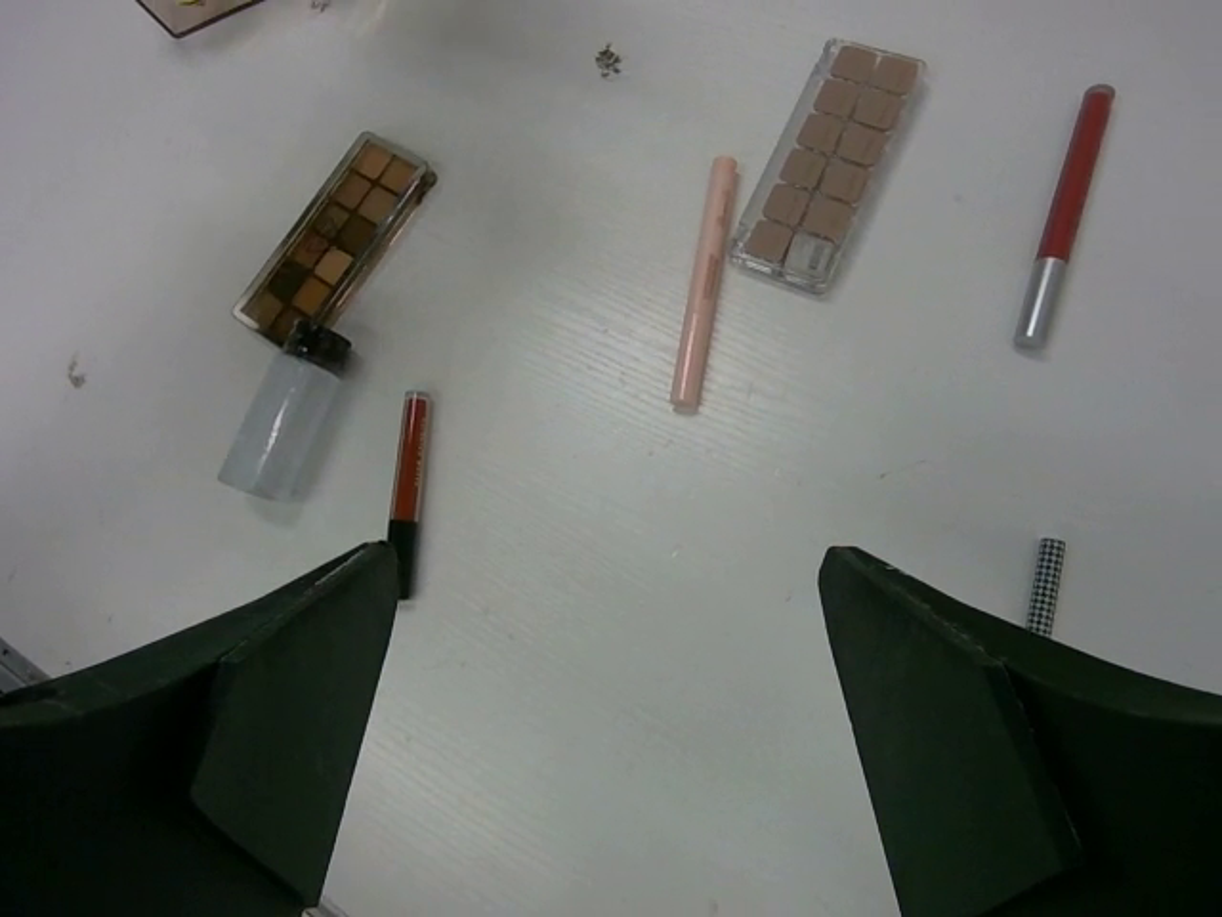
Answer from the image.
**Question:** On a slide of this picture viewed from its printed side, which way from the brown eyeshadow palette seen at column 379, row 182 is the red tube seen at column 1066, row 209, left or right?
**Answer:** right

**Question:** If this photo were flipped horizontally, which side of the red tube would the brown eyeshadow palette appear on, left or right?
**Answer:** right

